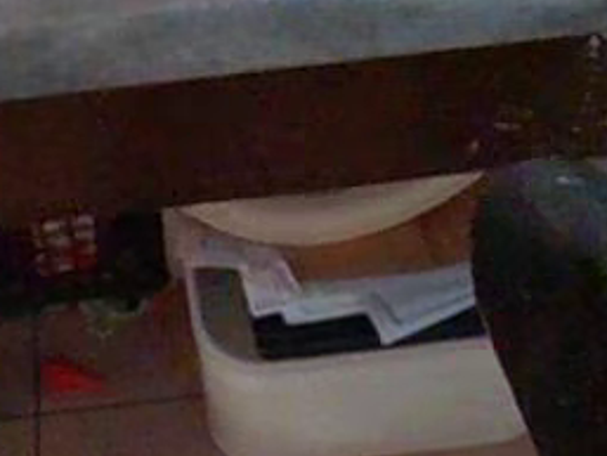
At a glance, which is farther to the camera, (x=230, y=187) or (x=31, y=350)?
(x=31, y=350)

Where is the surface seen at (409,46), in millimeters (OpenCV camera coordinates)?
(18, -32, 170)

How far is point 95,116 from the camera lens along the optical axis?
0.166 m

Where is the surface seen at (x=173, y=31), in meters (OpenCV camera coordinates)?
(-0.021, -0.032, 0.157)

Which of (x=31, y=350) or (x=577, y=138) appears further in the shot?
(x=31, y=350)

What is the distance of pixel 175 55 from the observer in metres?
0.160

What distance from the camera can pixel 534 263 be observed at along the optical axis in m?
0.092

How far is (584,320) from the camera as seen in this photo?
0.273 feet

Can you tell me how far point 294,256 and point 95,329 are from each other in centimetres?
30.9

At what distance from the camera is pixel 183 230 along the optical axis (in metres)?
0.700

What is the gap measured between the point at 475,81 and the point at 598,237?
98mm

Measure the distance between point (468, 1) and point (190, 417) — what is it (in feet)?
2.412

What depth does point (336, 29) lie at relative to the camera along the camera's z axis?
164mm

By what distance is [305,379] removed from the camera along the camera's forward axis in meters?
0.707

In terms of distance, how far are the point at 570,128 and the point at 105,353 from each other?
29.24 inches

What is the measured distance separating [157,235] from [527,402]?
783 millimetres

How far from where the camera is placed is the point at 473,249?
0.107 m

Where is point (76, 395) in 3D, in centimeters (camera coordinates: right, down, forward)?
(-20.4, 15.2, 85.8)

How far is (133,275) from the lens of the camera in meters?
0.872

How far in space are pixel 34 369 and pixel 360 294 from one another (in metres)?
0.366
